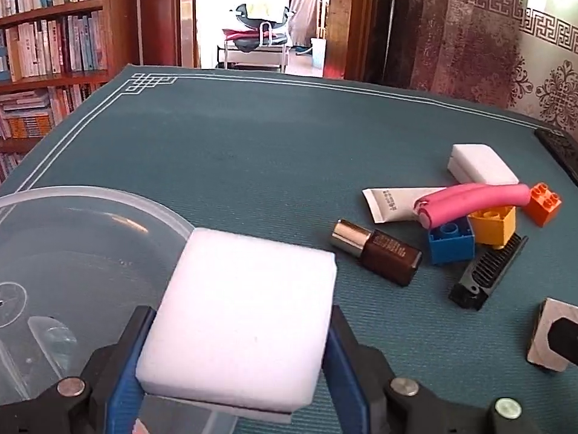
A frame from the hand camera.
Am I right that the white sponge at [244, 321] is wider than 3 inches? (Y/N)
N.

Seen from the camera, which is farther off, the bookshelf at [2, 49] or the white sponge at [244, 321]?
The bookshelf.

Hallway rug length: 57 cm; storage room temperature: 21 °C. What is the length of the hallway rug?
The hallway rug is 57 cm long.

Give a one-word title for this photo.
Tabletop

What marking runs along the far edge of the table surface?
Thin pale border lines

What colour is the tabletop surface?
The tabletop surface is dark green.

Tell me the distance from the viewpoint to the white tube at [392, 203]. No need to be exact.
10 inches.

